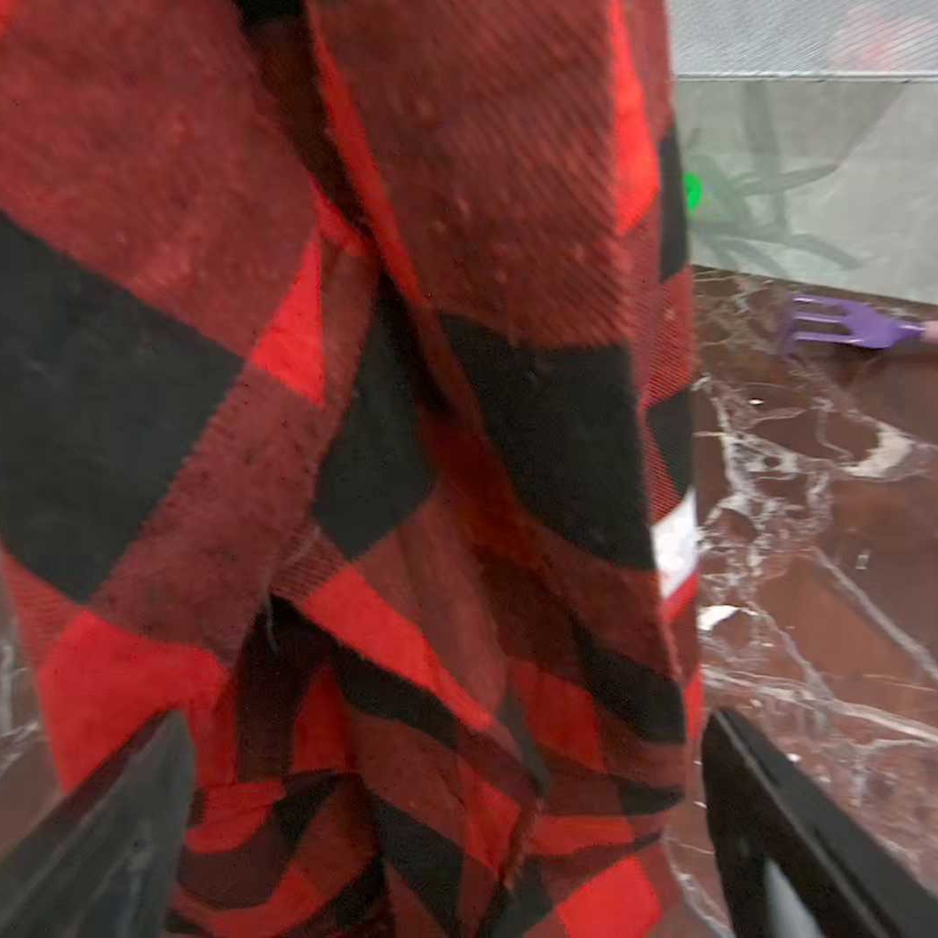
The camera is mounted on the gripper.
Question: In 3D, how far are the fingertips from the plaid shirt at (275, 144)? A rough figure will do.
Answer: 9cm

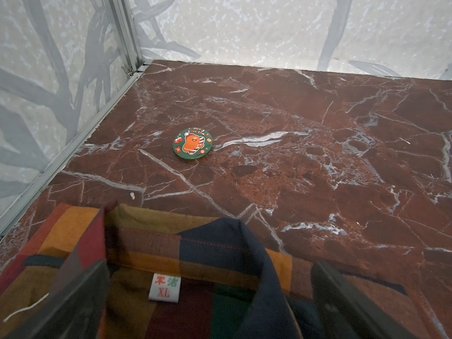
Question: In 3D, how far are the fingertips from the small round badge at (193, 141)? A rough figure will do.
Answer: 17cm

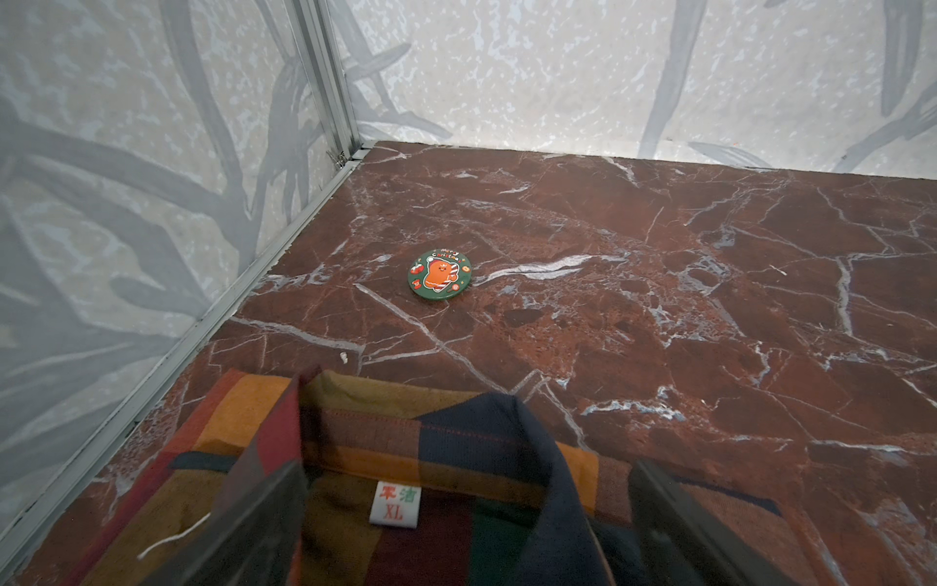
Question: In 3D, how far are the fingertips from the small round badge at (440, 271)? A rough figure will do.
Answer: 17cm

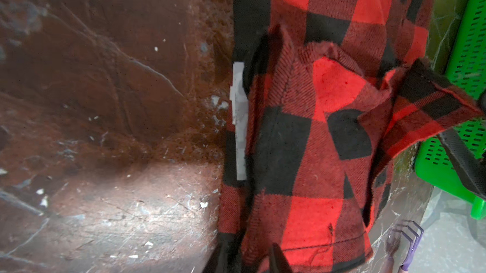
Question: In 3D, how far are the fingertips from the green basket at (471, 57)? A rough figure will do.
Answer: 43cm

